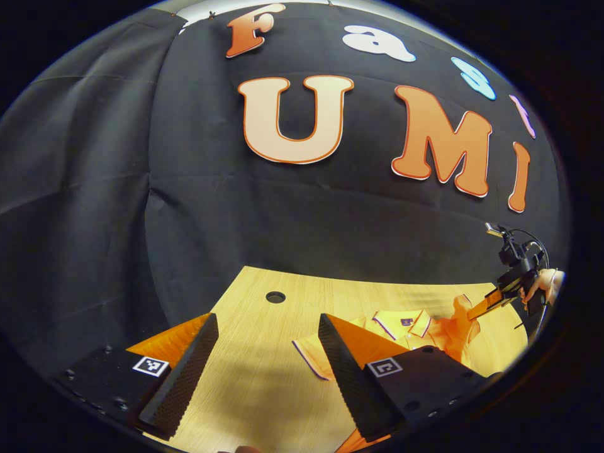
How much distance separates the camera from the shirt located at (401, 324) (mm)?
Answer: About 475 mm.
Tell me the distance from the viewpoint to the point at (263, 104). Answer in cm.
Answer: About 52.7 cm.
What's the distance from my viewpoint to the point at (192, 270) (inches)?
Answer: About 25.9 in.
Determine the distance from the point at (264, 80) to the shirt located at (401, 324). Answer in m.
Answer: About 0.945 m.
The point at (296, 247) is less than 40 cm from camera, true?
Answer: No.
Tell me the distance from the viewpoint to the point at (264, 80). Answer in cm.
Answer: About 48.3 cm.
